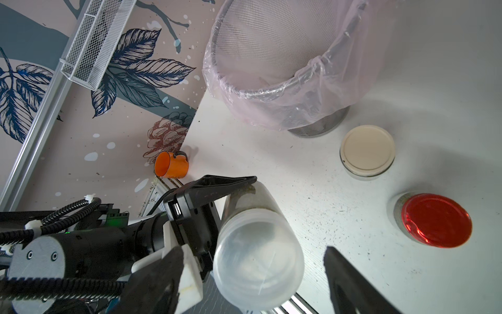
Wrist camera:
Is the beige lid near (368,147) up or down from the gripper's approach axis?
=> down
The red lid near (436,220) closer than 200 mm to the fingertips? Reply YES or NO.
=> NO
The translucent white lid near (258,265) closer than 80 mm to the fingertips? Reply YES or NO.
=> YES
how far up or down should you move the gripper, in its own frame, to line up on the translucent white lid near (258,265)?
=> down by 33 mm
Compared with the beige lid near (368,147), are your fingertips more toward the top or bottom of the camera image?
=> bottom
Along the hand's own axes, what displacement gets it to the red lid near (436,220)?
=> right by 235 mm / down by 82 mm / forward by 105 mm
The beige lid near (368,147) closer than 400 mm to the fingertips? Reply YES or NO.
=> YES
